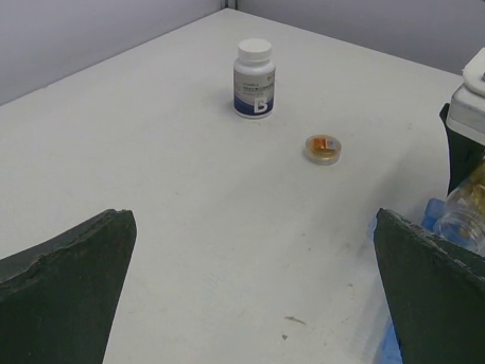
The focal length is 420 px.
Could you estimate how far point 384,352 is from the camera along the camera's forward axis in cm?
28.0

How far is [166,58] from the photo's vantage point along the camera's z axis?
2.103ft

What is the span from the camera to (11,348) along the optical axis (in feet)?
0.260

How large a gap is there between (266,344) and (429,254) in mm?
228

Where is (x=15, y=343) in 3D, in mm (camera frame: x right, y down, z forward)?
(-43, 31, 80)

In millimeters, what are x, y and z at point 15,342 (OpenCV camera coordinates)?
(-43, 31, 80)

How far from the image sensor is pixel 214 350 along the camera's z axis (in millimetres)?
301

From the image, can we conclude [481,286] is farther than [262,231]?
No

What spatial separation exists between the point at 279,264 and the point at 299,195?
8.8 centimetres

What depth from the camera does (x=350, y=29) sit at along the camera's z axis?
728mm

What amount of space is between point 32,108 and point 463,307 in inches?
22.12

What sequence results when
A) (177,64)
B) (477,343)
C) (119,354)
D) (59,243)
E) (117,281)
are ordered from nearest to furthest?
(477,343) → (59,243) → (117,281) → (119,354) → (177,64)

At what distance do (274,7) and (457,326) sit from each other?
804 millimetres

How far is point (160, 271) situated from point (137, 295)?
0.028 meters

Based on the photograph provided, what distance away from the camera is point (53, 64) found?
599 millimetres

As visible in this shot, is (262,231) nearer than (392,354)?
No

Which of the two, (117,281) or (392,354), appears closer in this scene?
(117,281)

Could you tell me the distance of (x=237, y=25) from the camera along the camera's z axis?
74.1 cm

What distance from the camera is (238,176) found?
440mm

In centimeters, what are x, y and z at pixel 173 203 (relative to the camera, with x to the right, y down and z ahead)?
(-6.7, 2.0, 41.1)

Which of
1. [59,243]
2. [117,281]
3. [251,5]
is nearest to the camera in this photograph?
[59,243]

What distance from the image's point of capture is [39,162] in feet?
1.497

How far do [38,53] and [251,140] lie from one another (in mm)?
333
